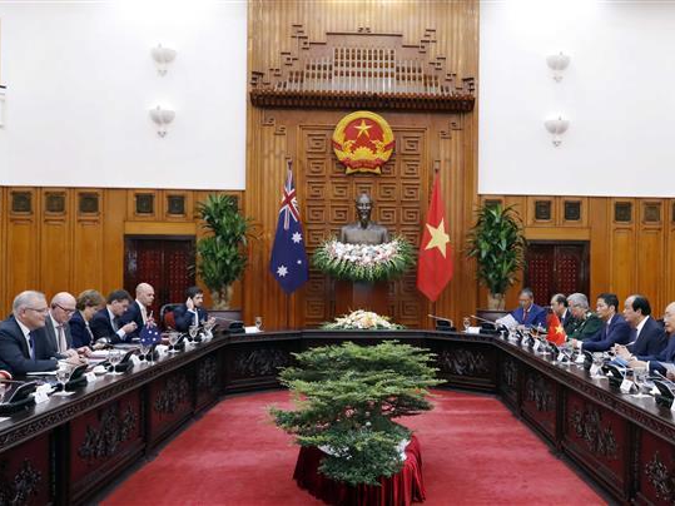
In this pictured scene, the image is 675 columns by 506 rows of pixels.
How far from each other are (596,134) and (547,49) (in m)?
1.51

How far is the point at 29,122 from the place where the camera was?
1009cm

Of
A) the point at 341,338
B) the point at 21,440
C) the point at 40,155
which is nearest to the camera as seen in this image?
the point at 21,440

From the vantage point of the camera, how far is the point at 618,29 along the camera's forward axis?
10358mm

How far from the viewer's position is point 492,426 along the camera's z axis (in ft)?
20.0

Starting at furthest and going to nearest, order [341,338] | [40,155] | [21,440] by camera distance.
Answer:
[40,155], [341,338], [21,440]

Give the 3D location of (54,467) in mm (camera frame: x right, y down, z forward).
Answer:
(-1469, 1115, 3537)

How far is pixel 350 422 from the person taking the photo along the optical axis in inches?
143

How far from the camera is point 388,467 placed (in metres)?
3.51

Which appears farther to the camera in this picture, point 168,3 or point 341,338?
point 168,3

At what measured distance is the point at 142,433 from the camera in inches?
194

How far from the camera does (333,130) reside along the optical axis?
10.2 meters

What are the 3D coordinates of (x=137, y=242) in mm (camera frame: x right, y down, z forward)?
(-3020, -161, 10244)

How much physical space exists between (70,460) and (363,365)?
1679mm

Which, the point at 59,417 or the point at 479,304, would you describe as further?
the point at 479,304

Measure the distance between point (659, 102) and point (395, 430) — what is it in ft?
28.6

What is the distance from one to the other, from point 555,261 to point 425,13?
428 centimetres

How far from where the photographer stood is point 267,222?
10141 millimetres

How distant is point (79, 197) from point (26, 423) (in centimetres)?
769

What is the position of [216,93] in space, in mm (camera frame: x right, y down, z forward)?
(-1826, -2402, 10196)

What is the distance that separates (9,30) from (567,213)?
883 cm

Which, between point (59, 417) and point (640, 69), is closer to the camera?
point (59, 417)

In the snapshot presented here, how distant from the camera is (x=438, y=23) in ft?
33.5
